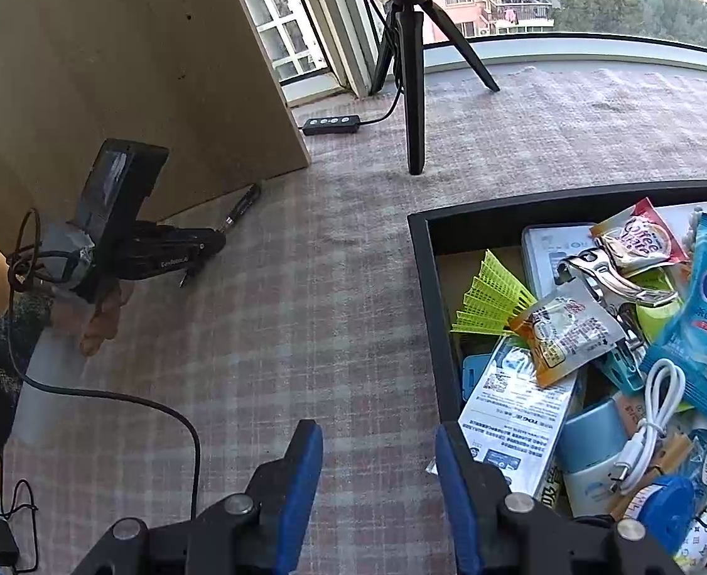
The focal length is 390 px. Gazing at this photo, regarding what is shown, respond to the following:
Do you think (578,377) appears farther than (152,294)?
No

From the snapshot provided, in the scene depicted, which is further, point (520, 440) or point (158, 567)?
point (520, 440)

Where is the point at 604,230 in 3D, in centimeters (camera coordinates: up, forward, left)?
(4.8, 24.3, -18.5)

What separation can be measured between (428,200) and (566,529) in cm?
30.7

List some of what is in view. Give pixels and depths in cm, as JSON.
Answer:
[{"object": "black tray", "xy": [430, 301], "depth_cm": 23.9}, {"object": "black tripod", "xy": [411, 75], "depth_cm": 30.5}]

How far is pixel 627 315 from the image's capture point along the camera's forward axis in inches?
7.18

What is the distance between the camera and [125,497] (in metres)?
0.283

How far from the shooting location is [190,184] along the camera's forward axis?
411 mm

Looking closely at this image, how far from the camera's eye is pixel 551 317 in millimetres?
210

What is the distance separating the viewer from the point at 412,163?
0.352 metres

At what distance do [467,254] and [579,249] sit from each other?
0.090 metres

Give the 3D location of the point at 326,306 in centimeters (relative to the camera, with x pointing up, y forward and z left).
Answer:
(-1.5, 31.5, 2.2)

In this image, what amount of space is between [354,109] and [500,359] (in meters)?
0.352

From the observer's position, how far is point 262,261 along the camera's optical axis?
14.13 inches

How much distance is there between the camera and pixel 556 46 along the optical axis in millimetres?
397

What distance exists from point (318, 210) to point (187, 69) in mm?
199

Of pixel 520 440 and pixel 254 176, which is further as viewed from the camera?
pixel 254 176

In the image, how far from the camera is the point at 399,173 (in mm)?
363
